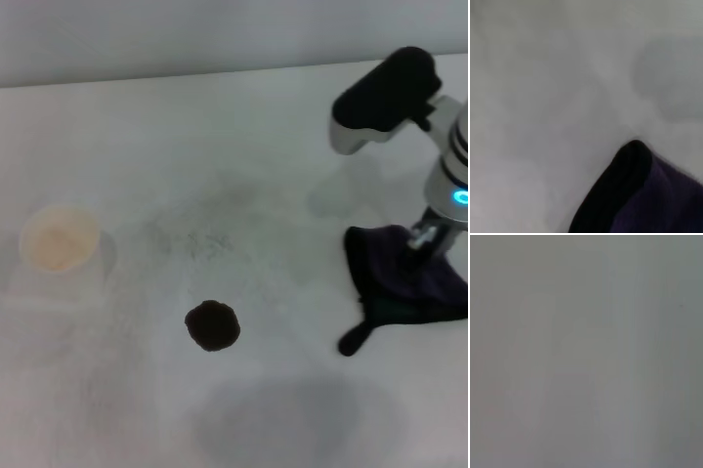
how far apart the surface at (698,185) and the surface at (633,125) Roughly 56 millimeters
Is the separation between the surface at (633,125) and the camera under 100 millimeters? True or false? False
Can you tell how far the surface at (573,191) is from the camera? Roughly 189 millimeters
Work out how far the surface at (613,122) is from the camera's viewpoint. Roughly 195 millimeters
The surface at (698,185) — depth? Roughly 195 millimeters
From where this photo was taken, how far away is the surface at (683,44)? Roughly 202 millimeters
How far is the surface at (578,67) from me, looking through this camera? Roughly 194 millimeters
